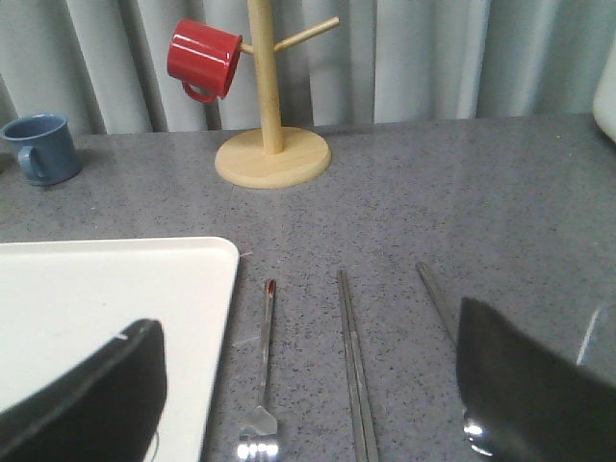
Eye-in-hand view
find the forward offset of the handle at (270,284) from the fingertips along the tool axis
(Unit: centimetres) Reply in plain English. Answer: Only counting the approach direction, the handle at (270,284) is forward of the fingertip plane by 27.8 centimetres.
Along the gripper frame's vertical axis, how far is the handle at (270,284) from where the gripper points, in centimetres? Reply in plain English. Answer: The gripper's vertical error to the handle at (270,284), expressed in its own frame, is 13.2 centimetres down.
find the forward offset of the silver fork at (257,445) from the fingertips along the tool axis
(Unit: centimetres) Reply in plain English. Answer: Only counting the approach direction, the silver fork at (257,445) is forward of the fingertip plane by 13.7 centimetres.
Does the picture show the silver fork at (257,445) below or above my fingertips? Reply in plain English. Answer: The silver fork at (257,445) appears below the fingertips in the picture.
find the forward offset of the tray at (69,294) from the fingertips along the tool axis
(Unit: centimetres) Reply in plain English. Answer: Only counting the approach direction, the tray at (69,294) is forward of the fingertip plane by 27.5 centimetres.
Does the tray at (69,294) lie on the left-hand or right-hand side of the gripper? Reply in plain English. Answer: Horizontally, the tray at (69,294) is offset from the gripper to the left.
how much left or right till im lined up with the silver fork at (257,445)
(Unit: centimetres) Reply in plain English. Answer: Measured sideways from the fingers, the position of the silver fork at (257,445) is 3.4 centimetres left.
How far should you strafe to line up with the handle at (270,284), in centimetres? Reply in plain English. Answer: The side offset from the fingertips to the handle at (270,284) works out to 3.6 centimetres left.
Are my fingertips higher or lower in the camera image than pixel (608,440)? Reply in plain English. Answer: In the camera image, the fingertips appear higher than pixel (608,440).
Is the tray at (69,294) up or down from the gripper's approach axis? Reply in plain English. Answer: In the end effector's frame, the vertical direction toward the tray at (69,294) is down.
